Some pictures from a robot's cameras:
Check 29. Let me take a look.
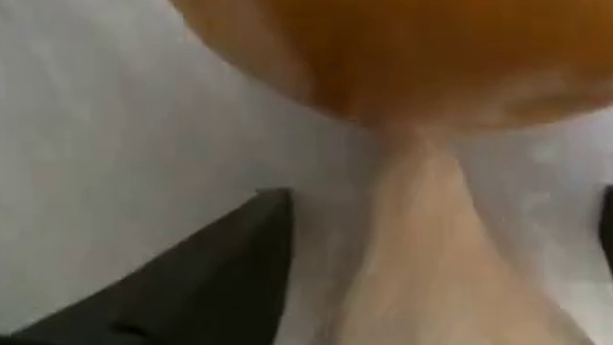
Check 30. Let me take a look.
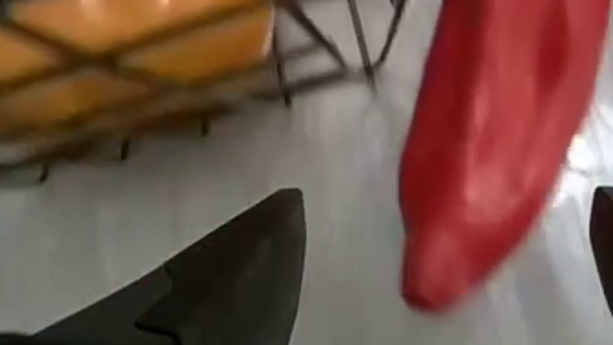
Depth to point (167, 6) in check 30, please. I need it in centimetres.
13.4 cm
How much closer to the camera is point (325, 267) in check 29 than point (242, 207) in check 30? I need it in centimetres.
6.1 cm
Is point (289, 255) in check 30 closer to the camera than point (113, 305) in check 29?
no
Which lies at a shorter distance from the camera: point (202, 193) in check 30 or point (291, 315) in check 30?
point (291, 315) in check 30
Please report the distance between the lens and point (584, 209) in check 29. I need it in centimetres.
10.4 cm
